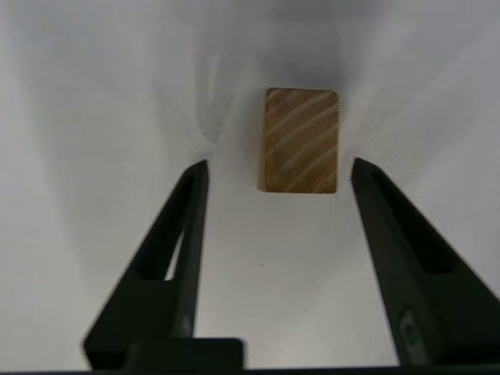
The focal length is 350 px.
The camera is separated from the triangular block at (300,140) by 0.114 meters.
For the triangular block at (300,140), the width is 0.025 meters.
